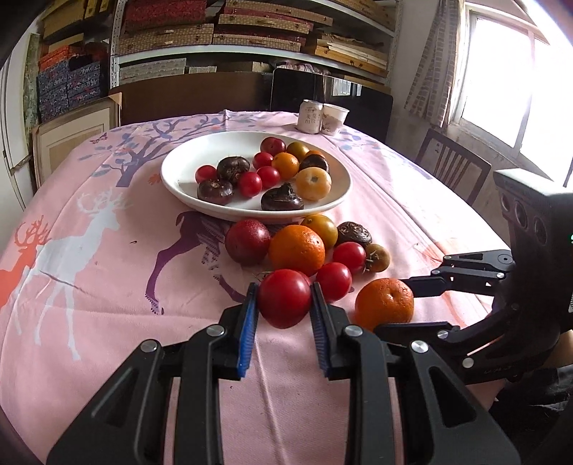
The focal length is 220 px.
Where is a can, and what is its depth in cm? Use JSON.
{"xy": [309, 116], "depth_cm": 51.9}
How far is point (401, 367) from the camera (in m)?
0.061
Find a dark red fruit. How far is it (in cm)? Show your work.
Pixel: (247, 241)
Opposite edges: (235, 261), (259, 222)
Size in the image = √((259 - 235)² + (261 - 222)²) = 46 px
Real size ≈ 3.9 cm
Depth = focal length × real size / size in the image = 220 × 3.9 / 46 = 18.7 cm
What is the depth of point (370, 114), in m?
1.320
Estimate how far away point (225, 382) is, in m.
0.113
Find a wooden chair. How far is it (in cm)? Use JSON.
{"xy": [452, 166], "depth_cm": 73.9}
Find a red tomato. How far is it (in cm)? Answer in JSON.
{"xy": [285, 299], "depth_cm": 10.5}
